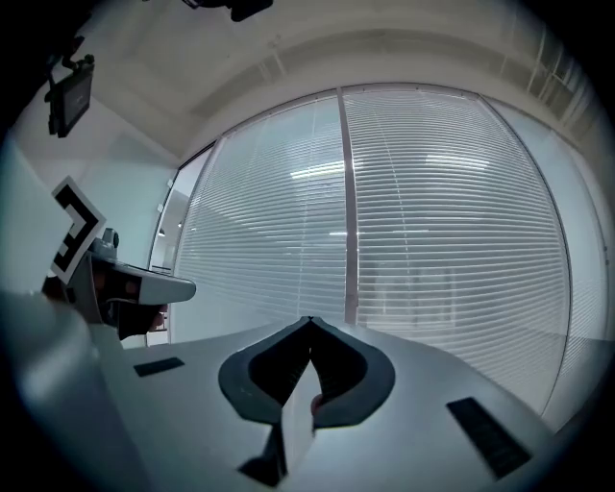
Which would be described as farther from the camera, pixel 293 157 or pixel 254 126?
pixel 254 126

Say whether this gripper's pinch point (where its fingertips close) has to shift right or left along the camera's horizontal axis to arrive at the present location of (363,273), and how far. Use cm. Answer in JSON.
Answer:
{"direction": "right", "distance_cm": 16.7}

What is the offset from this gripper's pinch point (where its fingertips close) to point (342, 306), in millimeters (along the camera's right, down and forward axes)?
(106, 129, 295)

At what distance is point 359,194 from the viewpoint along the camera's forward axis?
47.0cm

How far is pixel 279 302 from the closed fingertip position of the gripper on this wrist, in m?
0.408

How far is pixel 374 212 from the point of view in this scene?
441 millimetres

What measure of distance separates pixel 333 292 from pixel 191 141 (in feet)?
7.687

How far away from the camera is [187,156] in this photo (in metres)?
1.343

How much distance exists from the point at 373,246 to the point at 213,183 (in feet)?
3.404

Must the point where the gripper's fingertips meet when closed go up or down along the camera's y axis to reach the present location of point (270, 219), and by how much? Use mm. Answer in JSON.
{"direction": "up", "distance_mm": 155}

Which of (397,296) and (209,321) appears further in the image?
(209,321)

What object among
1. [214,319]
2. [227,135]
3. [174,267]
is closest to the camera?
[214,319]

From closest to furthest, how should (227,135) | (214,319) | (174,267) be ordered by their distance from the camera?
1. (214,319)
2. (174,267)
3. (227,135)

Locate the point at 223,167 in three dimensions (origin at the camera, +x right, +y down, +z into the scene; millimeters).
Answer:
(-596, -537, 863)

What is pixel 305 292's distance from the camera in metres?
0.455

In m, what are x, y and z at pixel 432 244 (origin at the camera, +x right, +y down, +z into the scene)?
(0.370, 0.001, 0.356)

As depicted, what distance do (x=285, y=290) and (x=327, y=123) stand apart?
84.1 cm

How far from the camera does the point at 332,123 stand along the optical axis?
63.3 centimetres

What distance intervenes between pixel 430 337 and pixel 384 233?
33.6 centimetres

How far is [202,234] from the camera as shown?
0.732 m

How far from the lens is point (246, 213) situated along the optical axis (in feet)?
2.107

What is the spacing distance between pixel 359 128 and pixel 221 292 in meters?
0.989

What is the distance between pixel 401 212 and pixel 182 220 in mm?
1334

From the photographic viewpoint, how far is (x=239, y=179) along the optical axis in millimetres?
743

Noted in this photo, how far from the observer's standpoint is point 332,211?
0.496 metres

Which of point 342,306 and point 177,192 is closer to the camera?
point 342,306

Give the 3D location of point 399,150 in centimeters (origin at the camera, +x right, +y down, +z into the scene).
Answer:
(36.1, -37.5, 46.5)
